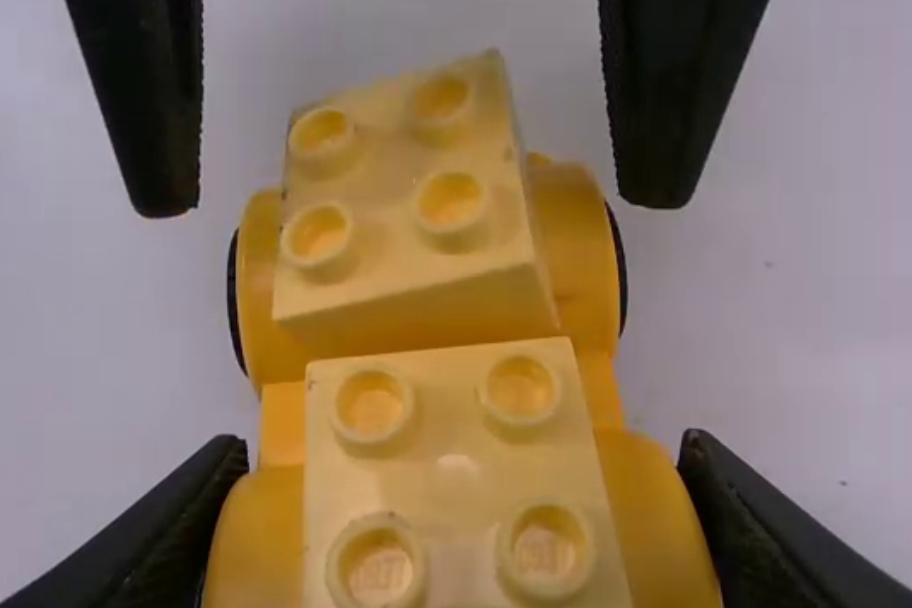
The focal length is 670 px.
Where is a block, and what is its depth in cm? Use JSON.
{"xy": [456, 506], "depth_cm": 6.7}
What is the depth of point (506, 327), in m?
0.081
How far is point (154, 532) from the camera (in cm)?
6.7
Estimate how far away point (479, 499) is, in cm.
6.7
